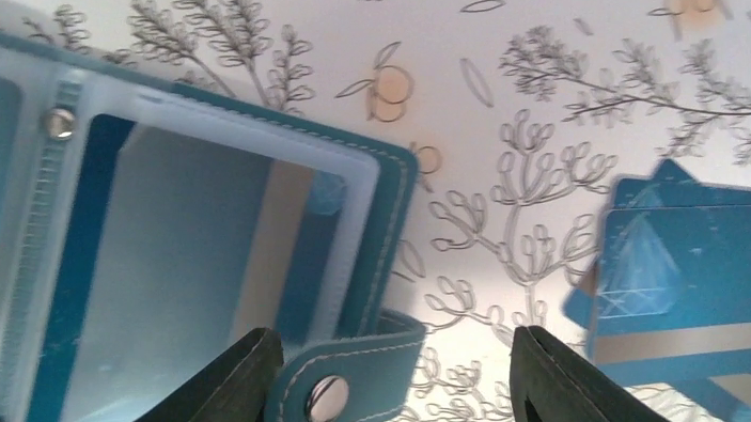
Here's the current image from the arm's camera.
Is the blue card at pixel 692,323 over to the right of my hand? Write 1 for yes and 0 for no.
1
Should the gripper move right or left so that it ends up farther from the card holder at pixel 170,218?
Right
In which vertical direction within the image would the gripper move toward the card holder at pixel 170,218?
Up
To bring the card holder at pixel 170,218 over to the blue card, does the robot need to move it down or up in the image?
Down
